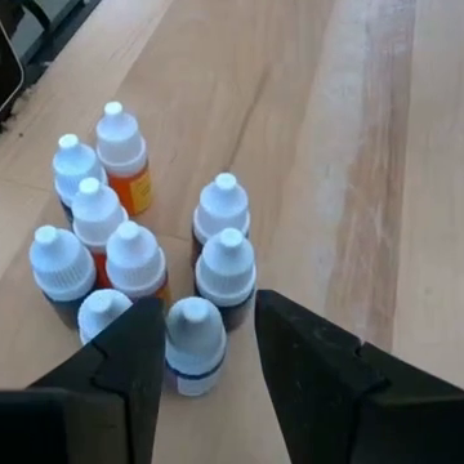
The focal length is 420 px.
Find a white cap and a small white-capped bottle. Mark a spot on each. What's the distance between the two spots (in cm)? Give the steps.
White cap: pixel (63, 271), depth ≈ 11.7 cm
Small white-capped bottle: pixel (224, 268), depth ≈ 11.3 cm
Offset in the image plane ≈ 4.4 cm
Depth offset = 11.7 − 11.3 = 0.4 cm
Distance = √(offset in the image plane² + depth offset²) = √(4.4² + 0.4²) = 4.4 cm
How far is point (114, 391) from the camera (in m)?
0.06
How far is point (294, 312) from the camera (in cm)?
9.0
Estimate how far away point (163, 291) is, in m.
0.13
